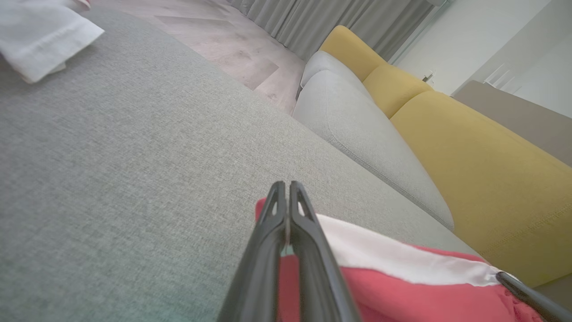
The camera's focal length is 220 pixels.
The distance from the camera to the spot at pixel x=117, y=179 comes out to 12.0 centimeters.
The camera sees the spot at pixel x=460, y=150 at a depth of 87.7 centimeters.
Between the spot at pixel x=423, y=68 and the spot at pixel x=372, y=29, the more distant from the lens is the spot at pixel x=372, y=29.
